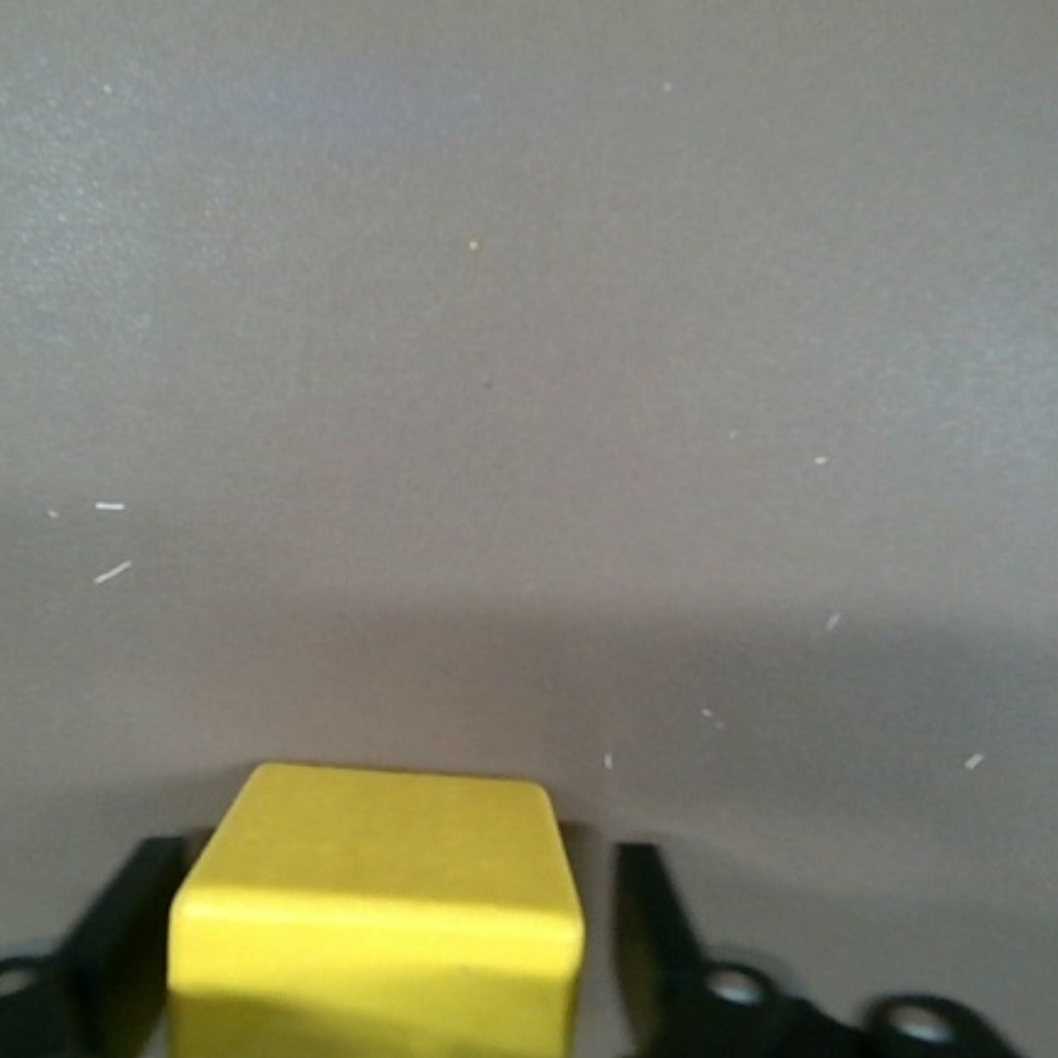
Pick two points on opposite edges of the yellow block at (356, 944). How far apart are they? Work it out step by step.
Real span ≈ 4.8 cm
Edge pixels: (170, 944), (581, 944)
Apparent span = 581 − 170 = 411 px
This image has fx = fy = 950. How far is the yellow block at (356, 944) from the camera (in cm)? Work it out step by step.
Depth = focal length × real span / apparent span = 950 × 4.8 / 411 = 11.1 cm
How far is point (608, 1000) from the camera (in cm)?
15.8
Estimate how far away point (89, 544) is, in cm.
15.0
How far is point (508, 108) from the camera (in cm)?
14.5
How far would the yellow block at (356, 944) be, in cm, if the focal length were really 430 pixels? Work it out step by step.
Depth = focal length × real span / apparent span = 430 × 4.8 / 411 = 5.0 cm
